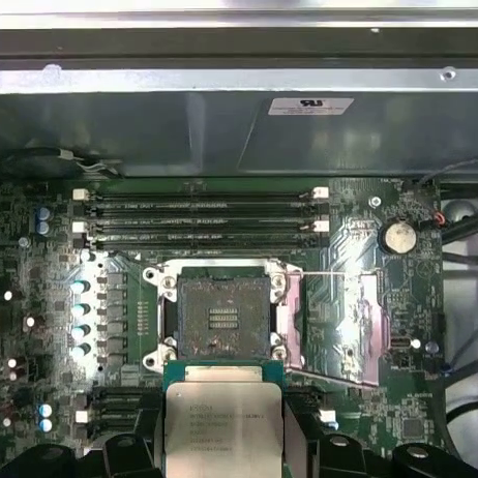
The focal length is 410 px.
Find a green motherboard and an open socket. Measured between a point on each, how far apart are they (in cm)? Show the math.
Green motherboard: pixel (35, 300), depth ≈ 26.6 cm
Open socket: pixel (221, 316), depth ≈ 26.2 cm
Difference across the image ≈ 12.1 cm
Depth difference = 26.6 - 26.2 = 0.4 cm
Distance = √(difference across the image² + depth difference²) = √(12.1² + 0.4²) = 12.1 cm
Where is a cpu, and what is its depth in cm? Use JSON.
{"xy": [223, 419], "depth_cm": 15.2}
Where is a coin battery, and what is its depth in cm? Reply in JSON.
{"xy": [398, 237], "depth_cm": 26.1}
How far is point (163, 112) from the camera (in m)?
0.145
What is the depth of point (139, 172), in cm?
25.7
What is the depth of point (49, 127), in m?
0.168
